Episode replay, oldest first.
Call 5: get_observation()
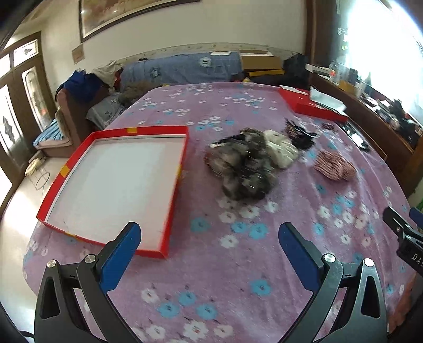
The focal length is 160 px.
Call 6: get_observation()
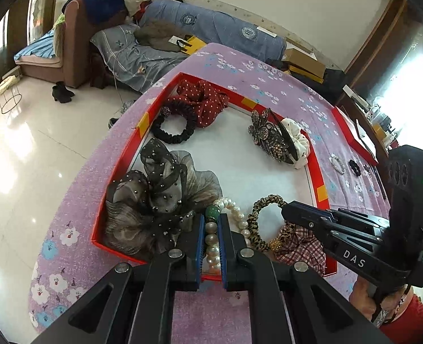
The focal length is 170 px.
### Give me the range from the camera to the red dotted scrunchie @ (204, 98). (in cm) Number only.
22

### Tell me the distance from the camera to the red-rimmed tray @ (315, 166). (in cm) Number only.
26

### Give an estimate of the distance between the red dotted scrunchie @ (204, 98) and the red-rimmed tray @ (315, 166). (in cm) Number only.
21

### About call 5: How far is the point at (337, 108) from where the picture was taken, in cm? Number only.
42

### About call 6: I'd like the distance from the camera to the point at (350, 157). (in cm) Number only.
42

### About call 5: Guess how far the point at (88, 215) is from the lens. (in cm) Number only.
20

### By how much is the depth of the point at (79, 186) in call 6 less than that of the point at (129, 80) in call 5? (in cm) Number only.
137

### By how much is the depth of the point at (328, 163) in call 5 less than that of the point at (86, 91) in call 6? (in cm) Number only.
94

